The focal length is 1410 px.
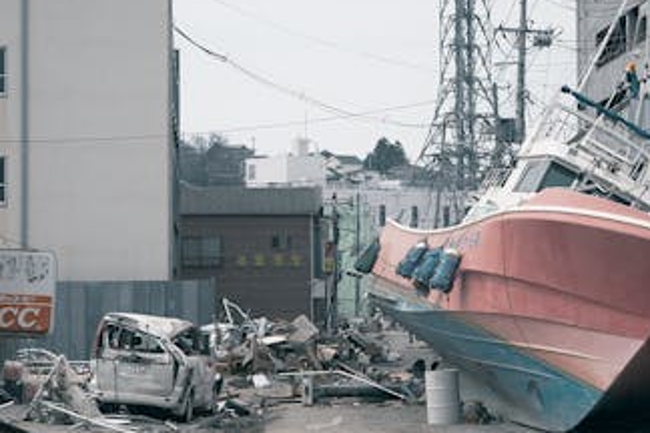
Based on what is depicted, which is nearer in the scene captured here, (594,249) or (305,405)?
(594,249)

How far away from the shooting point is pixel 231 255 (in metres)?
66.3

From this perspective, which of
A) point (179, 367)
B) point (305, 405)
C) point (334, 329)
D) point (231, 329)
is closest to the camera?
point (179, 367)

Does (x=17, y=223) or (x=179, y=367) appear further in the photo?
(x=17, y=223)

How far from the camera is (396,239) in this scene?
107 ft

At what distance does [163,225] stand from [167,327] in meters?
19.0

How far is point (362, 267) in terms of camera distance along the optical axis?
35.2 metres

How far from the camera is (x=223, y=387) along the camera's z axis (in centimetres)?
3579

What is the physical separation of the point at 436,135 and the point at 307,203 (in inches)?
423

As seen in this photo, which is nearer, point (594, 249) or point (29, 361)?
point (594, 249)

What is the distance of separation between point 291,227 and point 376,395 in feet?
108

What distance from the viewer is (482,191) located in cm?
3072

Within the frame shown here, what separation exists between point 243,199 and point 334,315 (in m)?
6.98

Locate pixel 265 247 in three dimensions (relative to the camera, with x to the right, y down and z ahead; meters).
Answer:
(-2.77, 1.46, 66.26)

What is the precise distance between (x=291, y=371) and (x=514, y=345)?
56.3 feet

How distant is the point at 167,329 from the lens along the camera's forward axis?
2817cm

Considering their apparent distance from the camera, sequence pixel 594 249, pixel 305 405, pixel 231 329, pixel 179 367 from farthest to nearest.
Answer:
pixel 231 329 > pixel 305 405 > pixel 179 367 > pixel 594 249

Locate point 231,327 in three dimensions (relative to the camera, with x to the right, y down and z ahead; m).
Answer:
(-3.08, 3.67, 46.69)

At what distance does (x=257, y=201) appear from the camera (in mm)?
66679

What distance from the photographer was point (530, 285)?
23.9 m

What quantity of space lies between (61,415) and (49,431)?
6.69 feet

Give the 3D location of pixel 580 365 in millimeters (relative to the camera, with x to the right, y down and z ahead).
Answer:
(4216, 2462, 23326)

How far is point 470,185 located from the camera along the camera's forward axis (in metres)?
73.1
